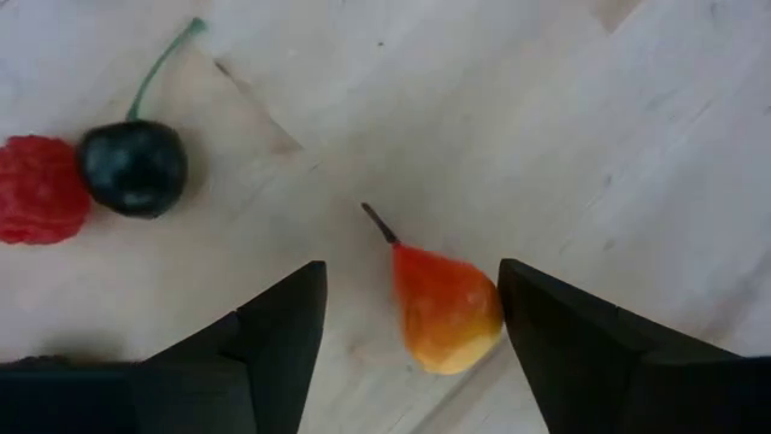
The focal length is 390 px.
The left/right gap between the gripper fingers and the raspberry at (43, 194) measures 8.9 centimeters left.
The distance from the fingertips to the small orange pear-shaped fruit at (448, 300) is 1.4 centimeters.
